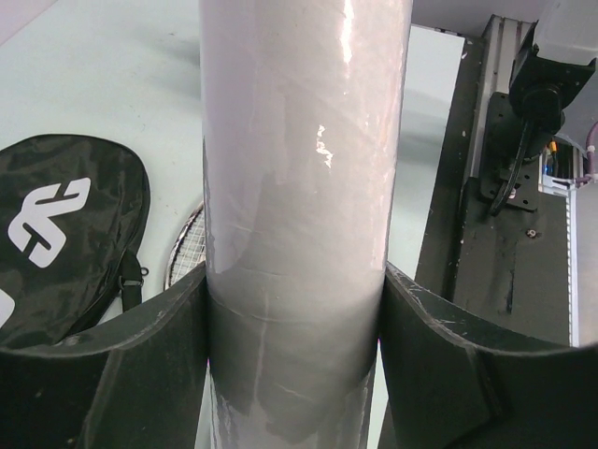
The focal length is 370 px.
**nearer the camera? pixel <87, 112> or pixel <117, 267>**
Pixel <117, 267>

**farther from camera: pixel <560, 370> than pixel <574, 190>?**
No

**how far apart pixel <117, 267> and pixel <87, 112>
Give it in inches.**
10.3 in

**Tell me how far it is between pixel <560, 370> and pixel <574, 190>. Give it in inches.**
20.4 in

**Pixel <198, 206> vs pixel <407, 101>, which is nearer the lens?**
Pixel <198, 206>

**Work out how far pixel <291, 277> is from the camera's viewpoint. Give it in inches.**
3.8 in

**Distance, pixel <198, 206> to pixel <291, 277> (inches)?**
14.0 in

